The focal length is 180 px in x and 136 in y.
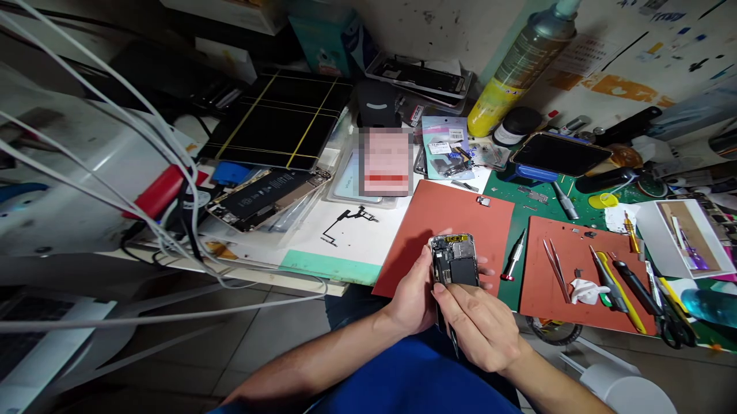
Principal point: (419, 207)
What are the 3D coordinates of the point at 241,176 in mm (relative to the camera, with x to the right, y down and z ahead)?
(-260, -61, 268)

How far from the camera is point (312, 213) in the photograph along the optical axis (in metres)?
0.294

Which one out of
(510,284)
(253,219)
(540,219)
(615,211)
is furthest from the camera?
(615,211)

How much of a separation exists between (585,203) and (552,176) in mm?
145

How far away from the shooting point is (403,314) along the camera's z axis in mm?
206

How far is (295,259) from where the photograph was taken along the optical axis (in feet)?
0.896

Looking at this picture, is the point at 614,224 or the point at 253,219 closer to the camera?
the point at 253,219

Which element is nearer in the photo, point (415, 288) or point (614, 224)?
point (415, 288)

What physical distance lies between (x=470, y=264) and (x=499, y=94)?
1.139 feet

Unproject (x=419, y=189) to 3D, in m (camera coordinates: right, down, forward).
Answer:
(-0.001, -0.043, 0.331)

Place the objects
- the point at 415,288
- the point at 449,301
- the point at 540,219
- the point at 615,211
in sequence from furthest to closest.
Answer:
the point at 615,211 > the point at 540,219 > the point at 415,288 > the point at 449,301

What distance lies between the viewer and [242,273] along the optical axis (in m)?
0.294

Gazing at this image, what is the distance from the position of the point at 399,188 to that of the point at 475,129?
241 millimetres

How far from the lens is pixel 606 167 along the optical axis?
1.191 feet

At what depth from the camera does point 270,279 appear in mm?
292

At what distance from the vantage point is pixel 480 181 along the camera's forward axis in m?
0.362

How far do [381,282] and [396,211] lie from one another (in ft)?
0.479

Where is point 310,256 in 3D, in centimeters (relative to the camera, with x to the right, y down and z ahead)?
(-16.5, 9.8, 27.7)

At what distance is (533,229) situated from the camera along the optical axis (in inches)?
13.50

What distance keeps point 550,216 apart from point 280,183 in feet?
1.570

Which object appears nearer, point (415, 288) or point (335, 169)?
point (415, 288)

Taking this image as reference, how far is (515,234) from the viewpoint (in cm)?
33.6

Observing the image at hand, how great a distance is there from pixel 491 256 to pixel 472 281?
0.070 meters
